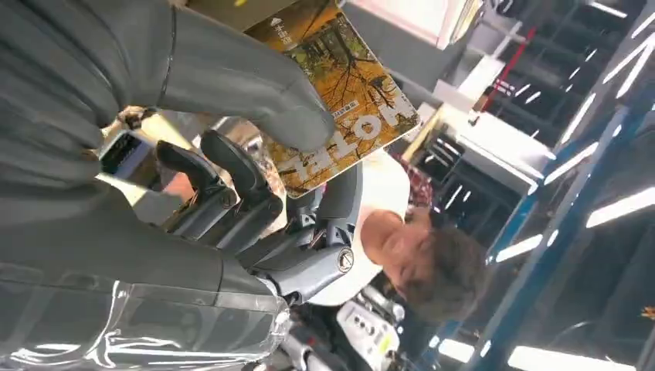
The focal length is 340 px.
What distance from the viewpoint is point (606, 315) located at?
8.149 ft

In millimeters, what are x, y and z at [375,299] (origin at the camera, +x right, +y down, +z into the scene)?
(276, 643, 1932)

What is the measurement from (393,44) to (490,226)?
158.72 inches

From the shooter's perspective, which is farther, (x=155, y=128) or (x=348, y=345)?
(x=348, y=345)

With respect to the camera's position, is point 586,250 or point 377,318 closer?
point 377,318

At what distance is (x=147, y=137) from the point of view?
0.528 metres

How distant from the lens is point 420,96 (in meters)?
2.809

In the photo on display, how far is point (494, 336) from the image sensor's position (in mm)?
3112

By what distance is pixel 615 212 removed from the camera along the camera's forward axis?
283.1 centimetres

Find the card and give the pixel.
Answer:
(352, 97)

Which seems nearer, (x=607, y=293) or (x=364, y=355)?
(x=364, y=355)

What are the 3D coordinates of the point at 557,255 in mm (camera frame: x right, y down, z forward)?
(2362, 691, 3411)

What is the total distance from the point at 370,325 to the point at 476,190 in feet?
15.527

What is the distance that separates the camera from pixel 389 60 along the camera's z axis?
318.9cm

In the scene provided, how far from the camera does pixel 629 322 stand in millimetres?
2296

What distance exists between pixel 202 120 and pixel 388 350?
5.317 ft

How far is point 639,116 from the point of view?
3573mm

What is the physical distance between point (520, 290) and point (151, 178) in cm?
360.2
